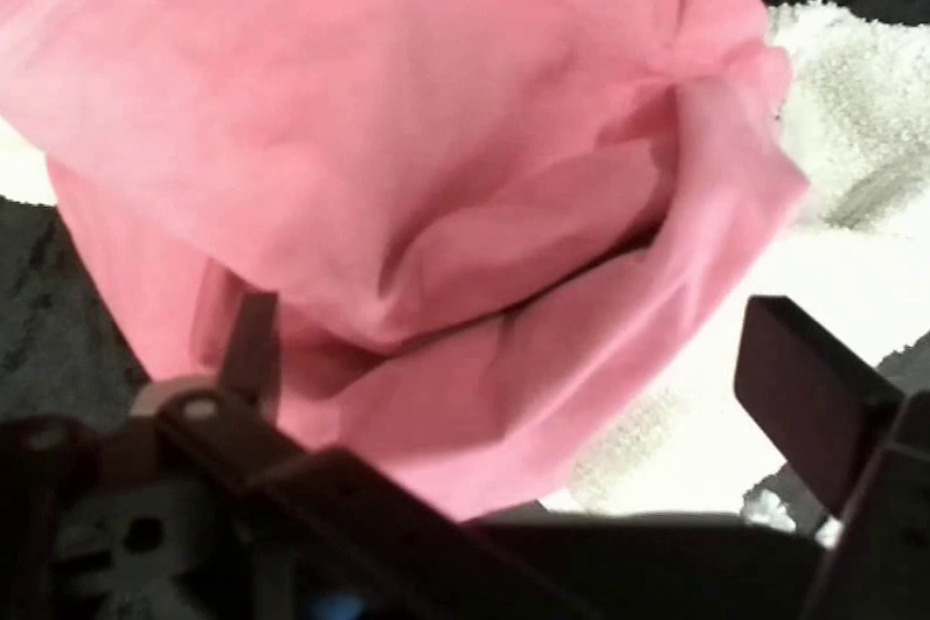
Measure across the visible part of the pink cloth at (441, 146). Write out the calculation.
Physical size ≈ 20.6 cm
Edge pixels: (97, 287), (765, 14)
Size in the image = √((765 - 97)² + (287 - 14)²) = 722 px
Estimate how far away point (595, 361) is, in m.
0.179
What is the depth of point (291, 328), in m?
0.207
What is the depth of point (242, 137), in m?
0.196
